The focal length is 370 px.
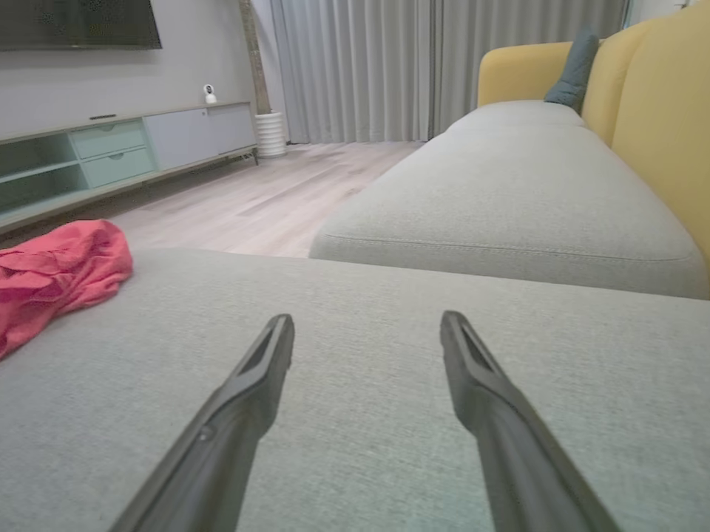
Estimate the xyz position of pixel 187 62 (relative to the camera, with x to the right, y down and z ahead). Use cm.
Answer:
(-126.2, -153.3, 285.9)

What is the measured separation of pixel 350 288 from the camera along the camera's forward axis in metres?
0.327

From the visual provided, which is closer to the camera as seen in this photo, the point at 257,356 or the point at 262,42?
the point at 257,356

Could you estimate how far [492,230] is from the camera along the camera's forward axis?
0.502 meters

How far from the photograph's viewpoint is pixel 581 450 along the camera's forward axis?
0.153 metres

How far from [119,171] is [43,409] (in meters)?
2.277

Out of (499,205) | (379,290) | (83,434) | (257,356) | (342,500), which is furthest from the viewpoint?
(499,205)

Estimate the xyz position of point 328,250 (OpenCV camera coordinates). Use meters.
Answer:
(-0.042, -0.023, 0.583)

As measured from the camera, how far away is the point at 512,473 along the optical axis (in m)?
0.060

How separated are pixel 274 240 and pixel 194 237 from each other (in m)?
0.404

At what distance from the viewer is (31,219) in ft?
6.085

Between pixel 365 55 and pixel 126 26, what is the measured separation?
77.54 inches

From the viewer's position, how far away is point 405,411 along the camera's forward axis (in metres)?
0.184

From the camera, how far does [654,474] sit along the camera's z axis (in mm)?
139

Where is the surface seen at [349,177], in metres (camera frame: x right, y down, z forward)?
(-0.036, -0.577, 2.451)

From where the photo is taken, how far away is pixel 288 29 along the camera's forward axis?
12.077ft

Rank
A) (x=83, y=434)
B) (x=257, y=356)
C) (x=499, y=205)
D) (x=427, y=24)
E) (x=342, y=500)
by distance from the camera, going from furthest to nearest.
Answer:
1. (x=427, y=24)
2. (x=499, y=205)
3. (x=83, y=434)
4. (x=342, y=500)
5. (x=257, y=356)

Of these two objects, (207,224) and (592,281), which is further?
(207,224)

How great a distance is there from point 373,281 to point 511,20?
3521 millimetres

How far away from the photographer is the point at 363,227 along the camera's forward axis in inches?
22.52

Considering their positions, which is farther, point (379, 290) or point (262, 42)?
point (262, 42)

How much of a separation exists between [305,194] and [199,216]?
58.9 centimetres

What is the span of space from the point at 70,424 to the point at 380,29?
12.650 feet
